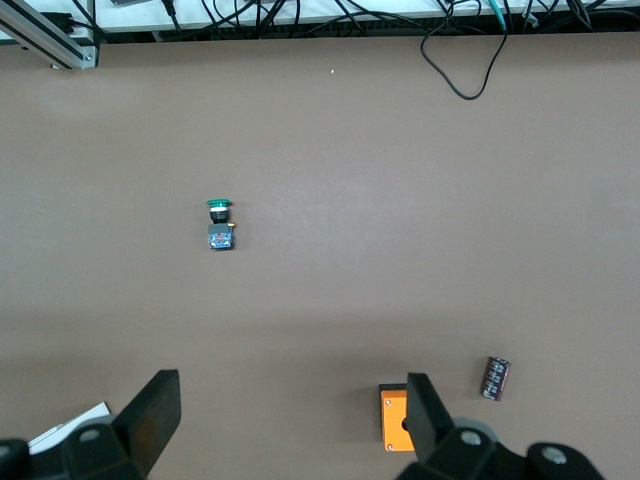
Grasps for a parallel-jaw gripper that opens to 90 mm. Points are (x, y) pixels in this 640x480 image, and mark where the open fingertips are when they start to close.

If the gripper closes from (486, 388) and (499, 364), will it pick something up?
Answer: No

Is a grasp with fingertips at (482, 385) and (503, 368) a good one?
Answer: No

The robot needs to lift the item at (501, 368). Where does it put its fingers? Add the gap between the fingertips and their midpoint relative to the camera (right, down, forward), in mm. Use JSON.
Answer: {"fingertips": [[488, 401], [503, 353]], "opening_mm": 81, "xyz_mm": [276, 217, 614]}

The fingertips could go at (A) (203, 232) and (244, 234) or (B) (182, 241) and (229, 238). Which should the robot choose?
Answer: A

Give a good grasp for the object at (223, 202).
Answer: [[207, 225], [240, 224]]

